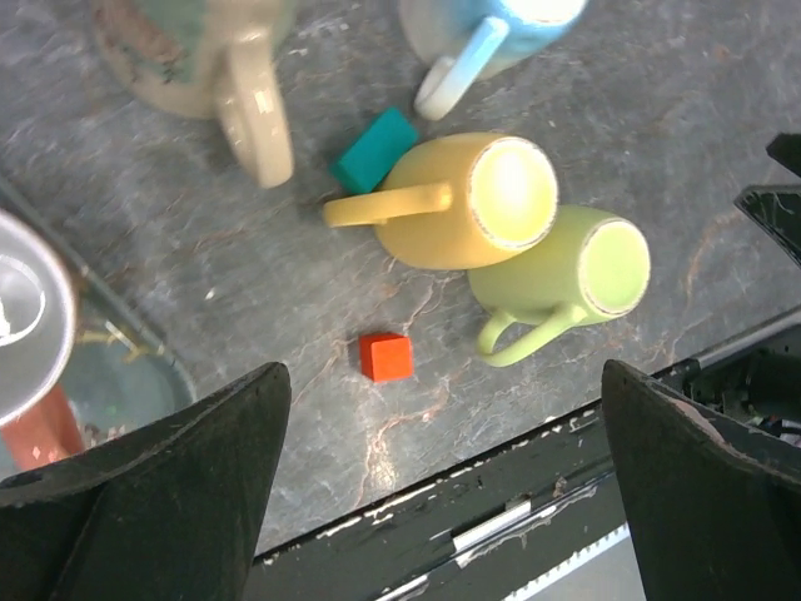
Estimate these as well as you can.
In the camera's view, shifting the gripper which way, left or right, would widen the sideways gap to the mug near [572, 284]? left
A horizontal scan of the image sees the handle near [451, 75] before the mug. At which edge, right or left, does the scan finish? right
